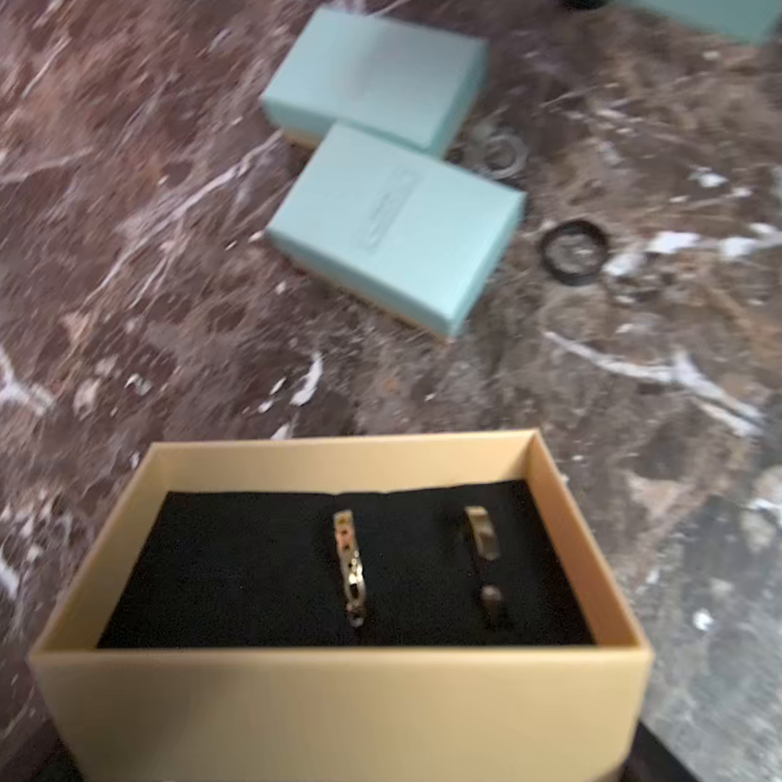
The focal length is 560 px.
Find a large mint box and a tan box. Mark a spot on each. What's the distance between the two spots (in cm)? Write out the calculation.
Large mint box: at (386, 220), depth ≈ 20.3 cm
Tan box: at (136, 720), depth ≈ 6.9 cm
Difference in the image plane ≈ 10.3 cm
Depth difference = 20.3 - 6.9 = 13.4 cm
Total distance = √(difference in the image plane² + depth difference²) = √(10.3² + 13.4²) = 16.9 cm
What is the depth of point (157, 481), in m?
0.105
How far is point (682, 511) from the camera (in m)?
0.177
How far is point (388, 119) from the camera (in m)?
0.220
